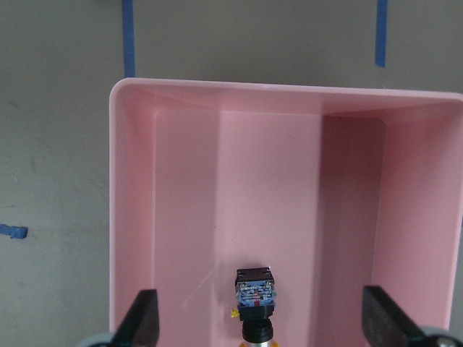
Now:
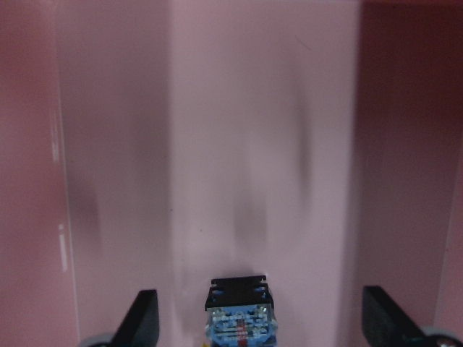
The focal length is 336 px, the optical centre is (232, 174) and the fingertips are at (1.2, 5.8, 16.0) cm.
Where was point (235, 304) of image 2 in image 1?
[253, 280]
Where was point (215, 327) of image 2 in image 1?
[242, 293]
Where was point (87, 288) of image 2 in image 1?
[161, 274]
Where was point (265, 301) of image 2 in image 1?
[270, 278]
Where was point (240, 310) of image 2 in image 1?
[256, 284]
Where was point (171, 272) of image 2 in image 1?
[213, 264]
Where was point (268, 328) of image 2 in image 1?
[271, 294]
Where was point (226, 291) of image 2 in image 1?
[247, 274]
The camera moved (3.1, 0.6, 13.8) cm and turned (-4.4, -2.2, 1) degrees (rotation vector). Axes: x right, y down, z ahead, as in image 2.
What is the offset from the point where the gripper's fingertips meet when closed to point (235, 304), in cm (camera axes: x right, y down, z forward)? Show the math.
Same point in image 1: (253, 280)
Lens distortion: small
Corrected for the turn = (253, 280) rotated by (4.4, 2.2, -1) degrees = (267, 252)
Shift in y = 252 - 304 = -52 px
Pixels from centre = 252 - 174 = 78 px
Depth = (focal length · move down - pixels from centre · move ahead) / shift = (336 · 0.6 - 78 · 13.8) / (-52) = (201.6 - 1076.4) / (-52) = -874.8 / (-52) = 16.8 cm
Right of the camera = (x - centre x) · depth / focal length = (235 - 232) · 16.8 / 336 = 0.2 cm
Down from the camera = (y - centre y) · depth / focal length = (304 - 174) · 16.8 / 336 = 6.5 cm
From the fingertips = (right, down, depth) - fingertips = (0.2, 6.5, 16.8) - (1.2, 5.8, 16.0) = (-1.0, 0.7, 0.8) cm
If I closed now, would that point be between the fingertips? maybe
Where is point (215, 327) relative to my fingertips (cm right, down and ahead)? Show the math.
Same point in image 1: (242, 293)
Lens distortion: small
Corrected for the turn = (242, 293) rotated by (4.4, 2.2, -1) degrees = (256, 265)
Shift in y = 265 - 327 = -62 px
Pixels from centre = 265 - 174 = 91 px
Depth = (focal length · move down - pixels from centre · move ahead) / shift = (336 · 0.6 - 91 · 13.8) / (-62) = (201.6 - 1255.8) / (-62) = -1054.2 / (-62) = 17.0 cm
Right of the camera = (x - centre x) · depth / focal length = (215 - 232) · 17.0 / 336 = -0.9 cm
Down from the camera = (y - centre y) · depth / focal length = (327 - 174) · 17.0 / 336 = 7.7 cm
From the fingertips = (right, down, depth) - fingertips = (-0.9, 7.7, 17.0) - (1.2, 5.8, 16.0) = (-2.1, 1.9, 1.0) cm
If I closed now, would that point be between the fingertips? no
